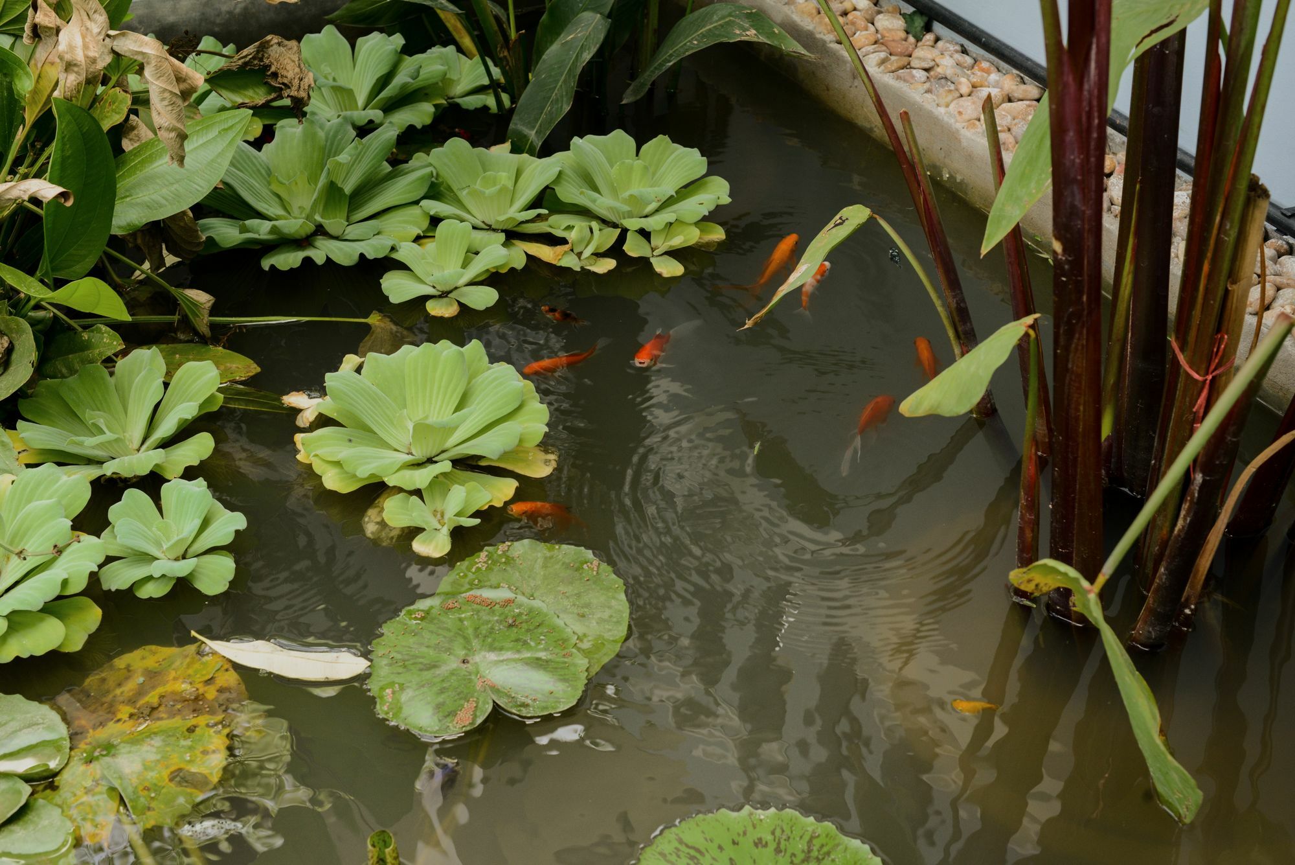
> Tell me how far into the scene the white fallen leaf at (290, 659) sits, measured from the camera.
102 centimeters
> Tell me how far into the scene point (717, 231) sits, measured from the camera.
140 centimeters
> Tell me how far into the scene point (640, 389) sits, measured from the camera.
123 centimeters
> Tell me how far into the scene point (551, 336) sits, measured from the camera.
130 centimeters
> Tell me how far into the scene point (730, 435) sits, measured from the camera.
119 centimeters
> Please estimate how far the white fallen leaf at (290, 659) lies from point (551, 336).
39 centimeters
